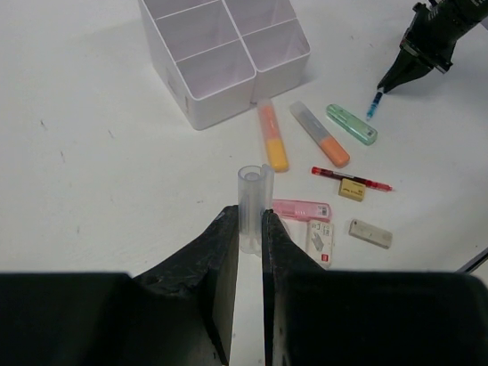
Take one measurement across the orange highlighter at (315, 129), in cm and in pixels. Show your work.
Actual size ≈ 12.2 cm
Edges: (293, 103), (346, 165)
Size in the image = sqrt((346 - 293)^2 + (165 - 103)^2) = 82 px
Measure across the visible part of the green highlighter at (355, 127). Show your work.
Actual size ≈ 8.6 cm
Edges: (327, 107), (374, 140)
Size in the image = sqrt((374 - 327)^2 + (140 - 107)^2) = 57 px
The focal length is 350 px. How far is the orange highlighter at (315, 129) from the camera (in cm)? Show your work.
Distance = focal length * actual size / size in the image = 350 * 12.2 / 82 = 52.1 cm
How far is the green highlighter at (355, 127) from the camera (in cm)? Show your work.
Distance = focal length * actual size / size in the image = 350 * 8.6 / 57 = 52.8 cm
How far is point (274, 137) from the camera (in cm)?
47.8
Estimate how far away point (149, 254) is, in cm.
40.2
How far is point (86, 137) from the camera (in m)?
0.454
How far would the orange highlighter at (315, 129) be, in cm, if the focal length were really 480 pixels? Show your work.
Distance = focal length * actual size / size in the image = 480 * 12.2 / 82 = 71.4 cm
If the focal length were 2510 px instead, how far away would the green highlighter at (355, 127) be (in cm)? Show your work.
Distance = focal length * actual size / size in the image = 2510 * 8.6 / 57 = 378.7 cm
